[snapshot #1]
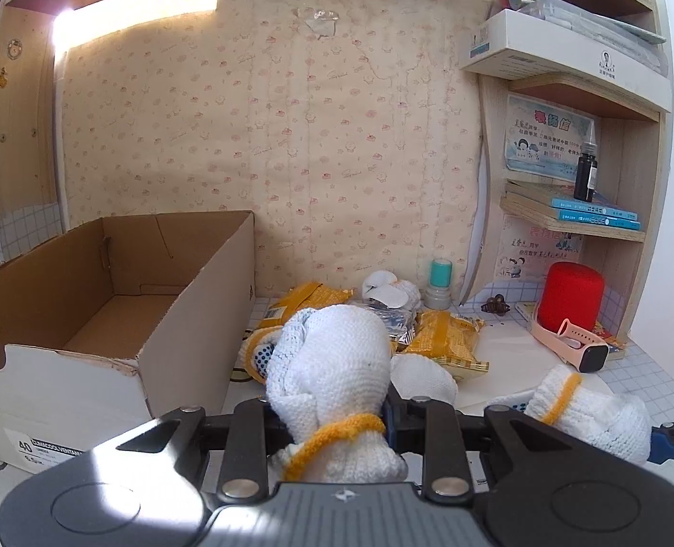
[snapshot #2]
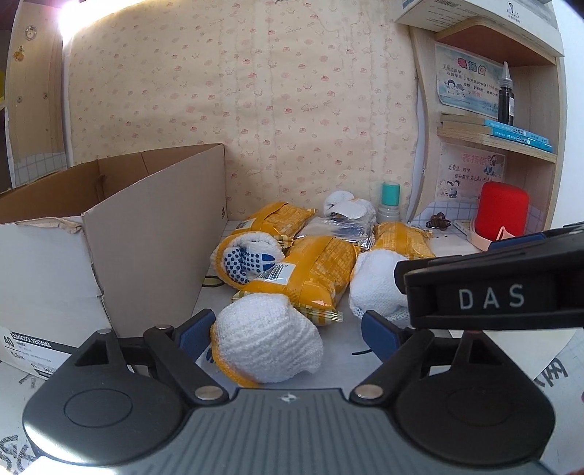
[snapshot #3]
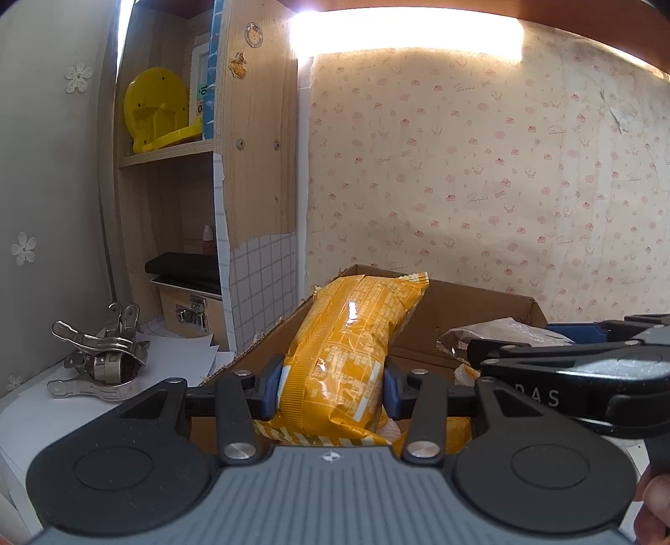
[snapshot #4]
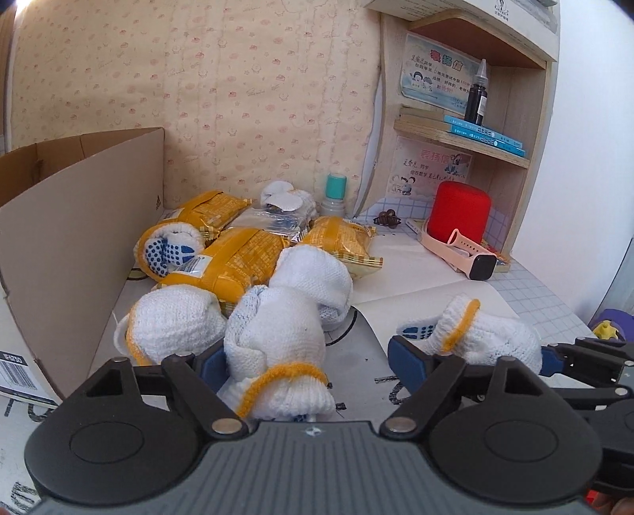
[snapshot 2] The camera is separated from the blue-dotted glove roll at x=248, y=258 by 22 centimeters.
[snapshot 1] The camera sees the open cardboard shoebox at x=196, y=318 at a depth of 21 centimeters.
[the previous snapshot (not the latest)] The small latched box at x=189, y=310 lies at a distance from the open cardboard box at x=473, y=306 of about 36 centimeters.
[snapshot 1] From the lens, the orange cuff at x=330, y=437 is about 9 centimeters away.
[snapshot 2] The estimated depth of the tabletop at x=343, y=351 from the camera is 18 centimeters.
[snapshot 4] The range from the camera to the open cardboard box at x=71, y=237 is 13 centimeters.
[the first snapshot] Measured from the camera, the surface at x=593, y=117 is 35 centimeters away.
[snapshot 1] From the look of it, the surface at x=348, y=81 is 37 centimeters from the camera.
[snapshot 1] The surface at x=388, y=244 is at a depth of 45 centimeters.
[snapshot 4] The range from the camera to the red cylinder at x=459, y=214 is 32 centimeters.
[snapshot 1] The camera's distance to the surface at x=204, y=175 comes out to 40 centimeters.
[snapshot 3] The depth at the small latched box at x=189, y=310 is 38 centimeters.
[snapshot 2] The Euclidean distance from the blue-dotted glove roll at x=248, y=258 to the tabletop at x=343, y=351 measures 11 centimeters.
